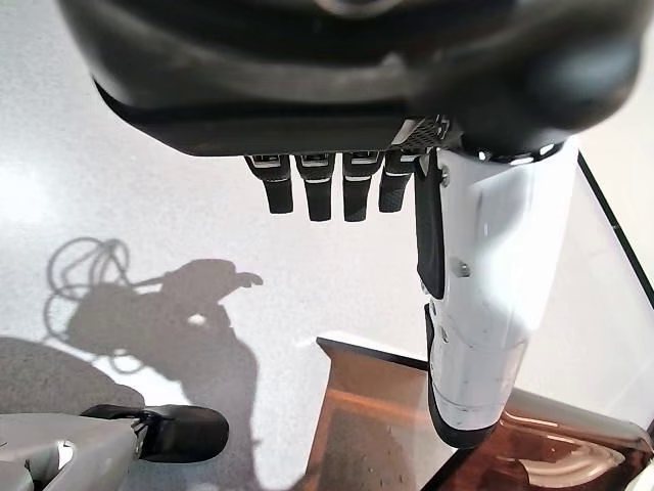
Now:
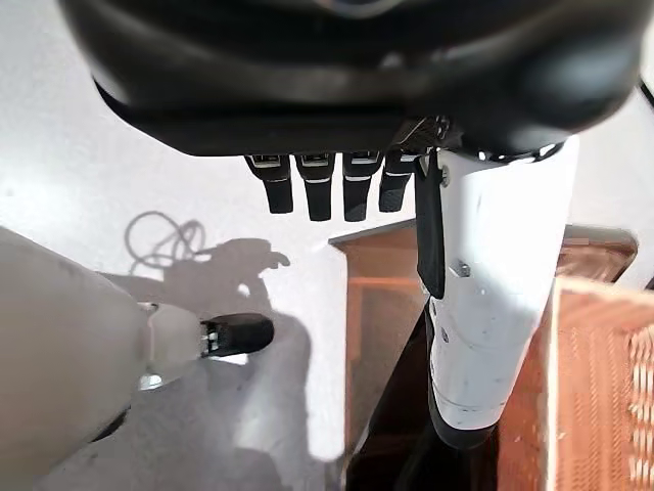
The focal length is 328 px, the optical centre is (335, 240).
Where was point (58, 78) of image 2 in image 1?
[99, 107]
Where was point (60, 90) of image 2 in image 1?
[96, 119]
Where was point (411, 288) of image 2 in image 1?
[392, 417]
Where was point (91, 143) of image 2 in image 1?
[105, 177]
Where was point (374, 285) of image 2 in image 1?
[353, 404]
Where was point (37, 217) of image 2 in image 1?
[11, 238]
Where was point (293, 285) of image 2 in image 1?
[267, 384]
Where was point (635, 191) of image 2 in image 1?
[623, 356]
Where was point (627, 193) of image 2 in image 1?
[616, 357]
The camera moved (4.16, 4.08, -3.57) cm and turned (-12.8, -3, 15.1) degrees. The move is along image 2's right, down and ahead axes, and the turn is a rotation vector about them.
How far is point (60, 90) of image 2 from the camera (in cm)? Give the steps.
In image 1: (96, 119)
Lens distortion: small
With the camera's turn undone = (96, 119) rotated by (12.8, 3, -15.1) degrees = (68, 106)
Disparity in y = 106 − 90 = 16 px
Pixels from centre = 106 − 240 = -134 px
Depth = (focal length × move down − pixels from centre × move ahead) ÷ disparity = (328 × 4.08 − (-134) × (-3.57)) ÷ 16 = (1338.24 − 478.38) ÷ 16 = 859.86 ÷ 16 = 53.7 cm
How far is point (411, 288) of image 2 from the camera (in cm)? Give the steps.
In image 1: (392, 417)
Lens distortion: small
With the camera's turn undone = (392, 417) rotated by (12.8, 3, -15.1) degrees = (436, 313)
Disparity in x = 436 − 411 = 25 px
Pixels from centre = 436 − 335 = 101 px
Depth = (focal length × move right − pixels from centre × move ahead) ÷ disparity = (328 × 4.16 − 101 × (-3.57)) ÷ 25 = (1364.48 − (-360.57)) ÷ 25 = 1725.05 ÷ 25 = 69.0 cm
